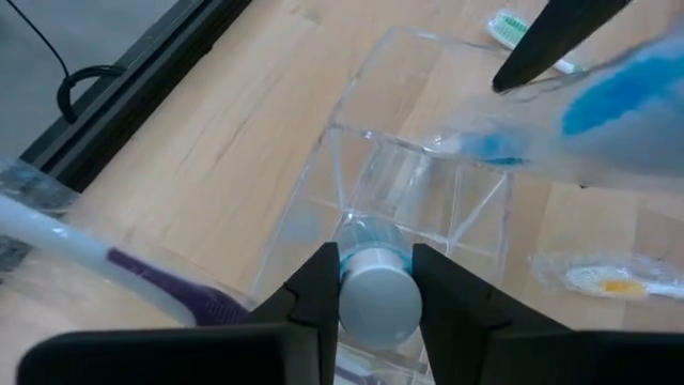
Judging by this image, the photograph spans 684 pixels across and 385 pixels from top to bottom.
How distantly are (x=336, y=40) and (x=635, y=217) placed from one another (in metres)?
0.194

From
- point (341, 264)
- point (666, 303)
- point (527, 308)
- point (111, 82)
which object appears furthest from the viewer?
point (111, 82)

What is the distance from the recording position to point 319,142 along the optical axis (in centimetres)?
19.3

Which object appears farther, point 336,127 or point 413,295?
point 336,127

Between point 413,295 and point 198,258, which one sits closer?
point 413,295

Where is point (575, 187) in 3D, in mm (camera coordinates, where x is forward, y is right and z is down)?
(179, 121, -5)

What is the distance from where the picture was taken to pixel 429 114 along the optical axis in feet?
0.653

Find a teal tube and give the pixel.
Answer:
(368, 231)

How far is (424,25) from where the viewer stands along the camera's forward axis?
0.225m

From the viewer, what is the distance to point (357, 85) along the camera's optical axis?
208 millimetres

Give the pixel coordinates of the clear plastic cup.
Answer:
[420,183]

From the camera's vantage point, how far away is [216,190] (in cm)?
18.4

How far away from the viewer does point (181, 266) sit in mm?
168

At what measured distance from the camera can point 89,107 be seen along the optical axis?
0.193 m

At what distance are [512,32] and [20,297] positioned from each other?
307 mm

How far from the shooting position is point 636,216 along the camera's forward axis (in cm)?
17.3

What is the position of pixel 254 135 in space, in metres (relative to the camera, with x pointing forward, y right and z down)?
(0.196, -0.051, -0.035)

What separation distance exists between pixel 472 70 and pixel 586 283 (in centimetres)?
13.3

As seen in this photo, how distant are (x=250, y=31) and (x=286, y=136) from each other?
85mm
